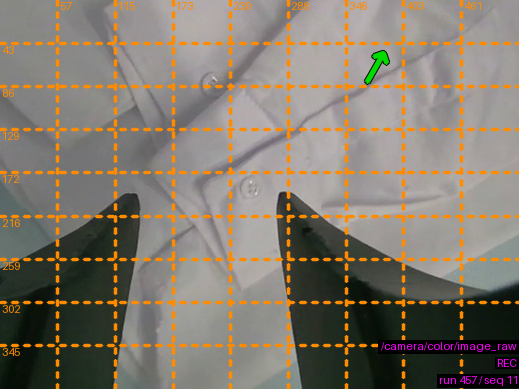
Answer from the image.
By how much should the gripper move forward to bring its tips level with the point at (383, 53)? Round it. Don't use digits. nine centimetres
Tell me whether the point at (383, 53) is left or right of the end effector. right
